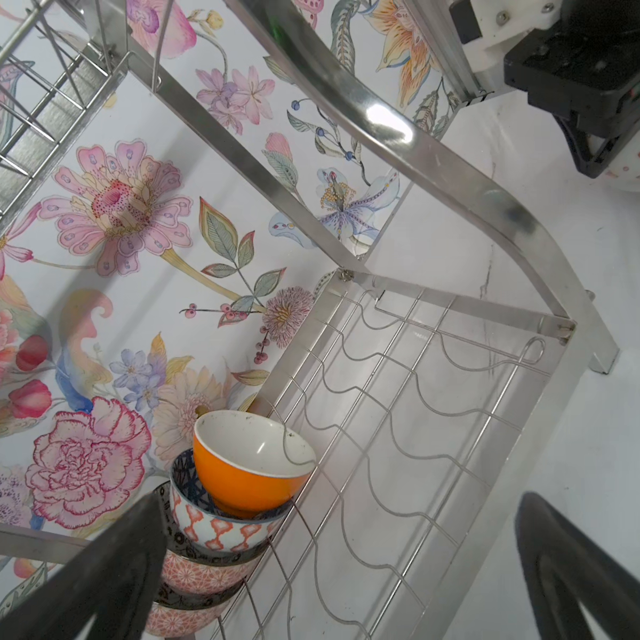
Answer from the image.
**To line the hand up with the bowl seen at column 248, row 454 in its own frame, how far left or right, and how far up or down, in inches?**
Left: 3.7 inches / down: 7.6 inches

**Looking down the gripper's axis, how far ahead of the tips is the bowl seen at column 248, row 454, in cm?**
~19.9 centimetres

